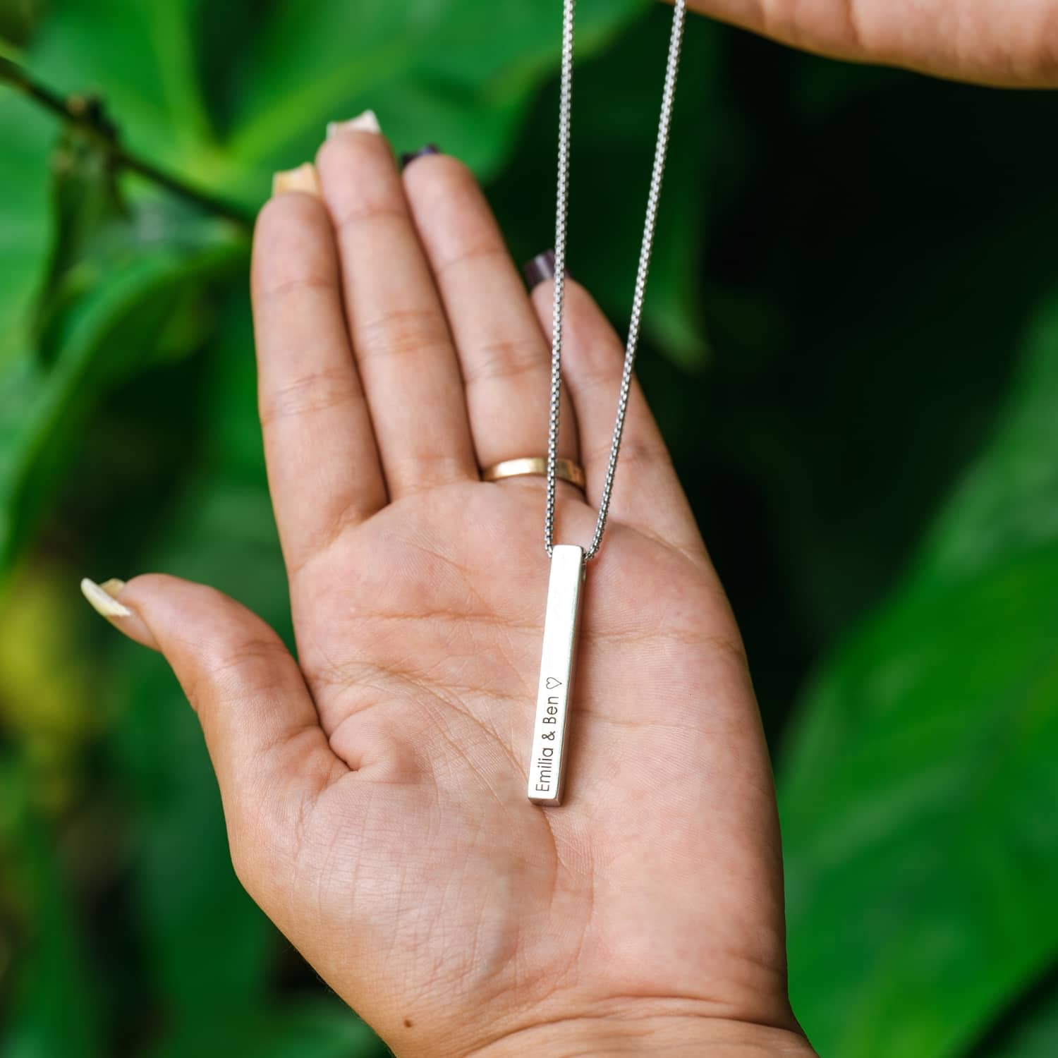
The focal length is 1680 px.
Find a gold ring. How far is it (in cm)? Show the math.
Location: (535, 467)
Edge pixels: (482, 469), (583, 471)
Span in the image = sqrt((583 - 482)^2 + (471 - 469)^2) = 101 px
True span ≈ 1.9 cm
Distance = focal length * true span / span in the image = 1680 * 1.9 / 101 = 31.6 cm
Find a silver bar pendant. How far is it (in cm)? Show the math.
Location: (556, 675)
Edge pixels: (543, 804), (568, 544)
Span in the image = sqrt((568 - 543)^2 + (804 - 544)^2) = 261 px
True span ≈ 4.4 cm
Distance = focal length * true span / span in the image = 1680 * 4.4 / 261 = 28.3 cm
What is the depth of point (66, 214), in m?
0.324
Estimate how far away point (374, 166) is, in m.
0.324
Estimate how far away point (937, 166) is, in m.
0.458
